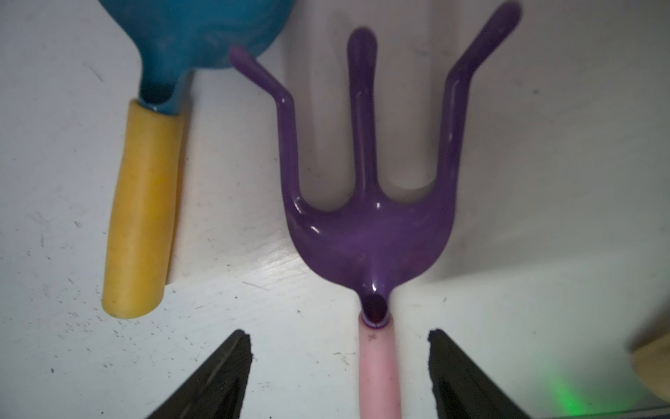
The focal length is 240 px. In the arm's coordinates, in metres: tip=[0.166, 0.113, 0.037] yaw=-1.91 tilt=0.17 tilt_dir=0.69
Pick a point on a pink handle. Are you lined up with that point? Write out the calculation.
Pink handle: pixel (378, 370)
Spot straight below the gripper: (345, 288)
Error right in the picture ≈ 0.018 m
Error up in the picture ≈ -0.031 m
Picture right, in the arm's axes = (cos(yaw), sin(yaw)) = (cos(-1.91), sin(-1.91)) = (-0.333, -0.943)
Picture up, in the arm's axes = (-sin(yaw), cos(yaw)) = (0.943, -0.333)
Move = error right × picture right + error up × picture up = 0.018 × (-0.333, -0.943) + (-0.031) × (0.943, -0.333) = (-0.035, -0.007) m
Target = tip + move = (0.166, 0.113) + (-0.035, -0.007) = (0.131, 0.106) m
Length of the move = √((-0.035)² + (-0.007)²) = 0.036 m
Lined up (within 0.02 m)? 0.036 ≥ 0.02, so no
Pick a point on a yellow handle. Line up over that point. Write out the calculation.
Yellow handle: pixel (145, 197)
Spot straight below the gripper: (345, 288)
Error right in the picture ≈ -0.079 m
Error up in the picture ≈ 0.050 m
Picture right, in the arm's axes = (cos(yaw), sin(yaw)) = (cos(-1.91), sin(-1.91)) = (-0.333, -0.943)
Picture up, in the arm's axes = (-sin(yaw), cos(yaw)) = (0.943, -0.333)
Move = error right × picture right + error up × picture up = -0.079 × (-0.333, -0.943) + 0.050 × (0.943, -0.333) = (0.073, 0.058) m
Target = tip + move = (0.166, 0.113) + (0.073, 0.058) = (0.239, 0.171) m
Length of the move = √(0.073² + 0.058²) = 0.093 m
Lined up before the move (within 0.02 m)? 0.093 ≥ 0.02, so no
